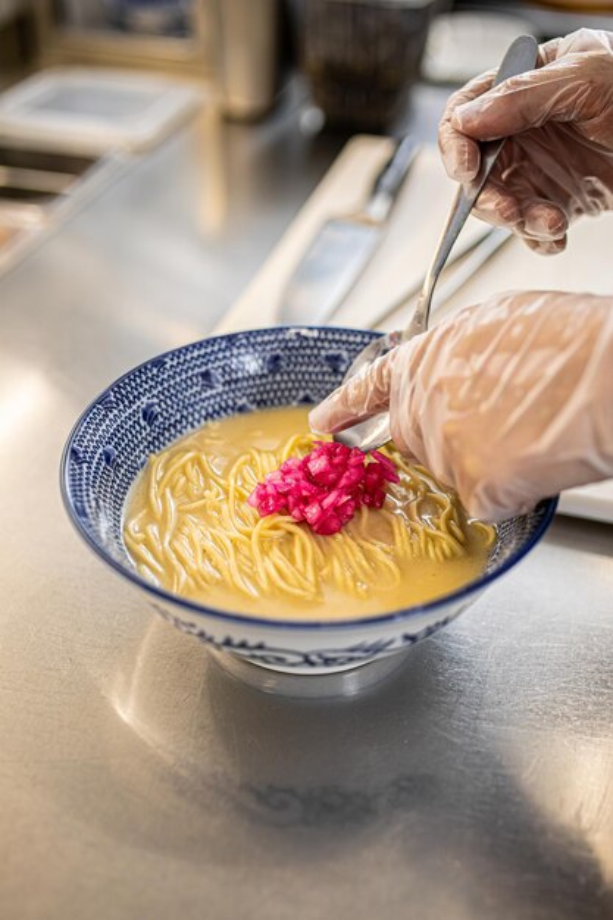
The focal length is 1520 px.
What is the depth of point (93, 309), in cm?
87.2
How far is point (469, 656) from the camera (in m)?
0.625
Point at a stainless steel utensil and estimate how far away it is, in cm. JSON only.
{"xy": [447, 238], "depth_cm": 67.6}
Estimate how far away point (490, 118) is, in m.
0.689
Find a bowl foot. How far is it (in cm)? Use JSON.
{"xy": [310, 681], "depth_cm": 60.4}
